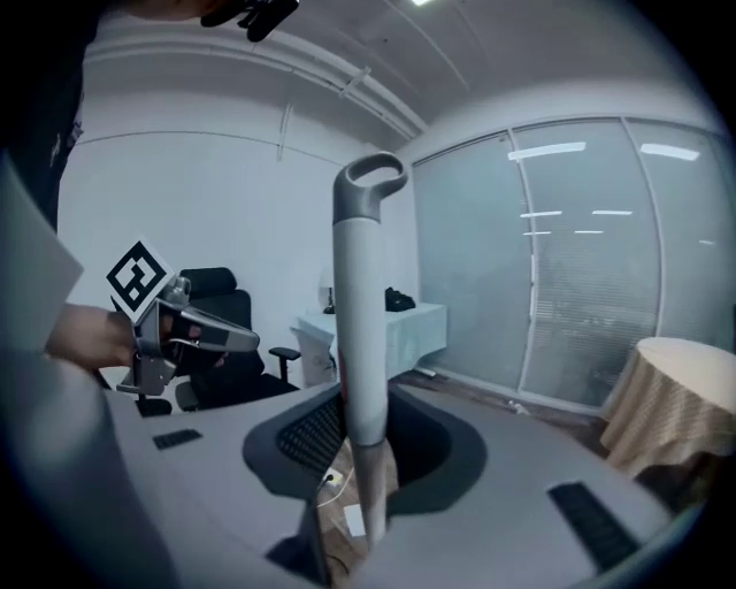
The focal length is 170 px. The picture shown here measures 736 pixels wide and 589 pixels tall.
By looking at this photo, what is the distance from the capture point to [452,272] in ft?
5.14

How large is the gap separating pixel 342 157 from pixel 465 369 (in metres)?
2.43

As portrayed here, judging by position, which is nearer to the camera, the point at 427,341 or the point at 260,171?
the point at 260,171

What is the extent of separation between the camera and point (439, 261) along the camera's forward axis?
1.65 meters

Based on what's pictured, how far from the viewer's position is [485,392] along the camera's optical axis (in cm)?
131.7

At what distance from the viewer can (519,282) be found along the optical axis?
1.14 m

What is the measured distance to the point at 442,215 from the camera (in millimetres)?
1556

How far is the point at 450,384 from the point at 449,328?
564 mm

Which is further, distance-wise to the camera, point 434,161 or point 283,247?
point 434,161

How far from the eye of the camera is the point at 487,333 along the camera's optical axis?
1.37 meters

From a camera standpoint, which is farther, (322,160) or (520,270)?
(322,160)

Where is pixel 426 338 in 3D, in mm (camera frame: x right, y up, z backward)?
(486, -347, -1421)

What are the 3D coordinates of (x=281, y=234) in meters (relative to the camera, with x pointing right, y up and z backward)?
(-0.641, 0.468, -1.152)

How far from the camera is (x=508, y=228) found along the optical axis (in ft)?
3.73

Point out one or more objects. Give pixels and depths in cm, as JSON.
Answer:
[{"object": "grey loop-ended handle", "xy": [362, 335], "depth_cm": 8.1}]

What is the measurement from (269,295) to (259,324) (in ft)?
0.73

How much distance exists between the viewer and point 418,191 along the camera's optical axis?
1700mm

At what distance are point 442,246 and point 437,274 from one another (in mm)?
281
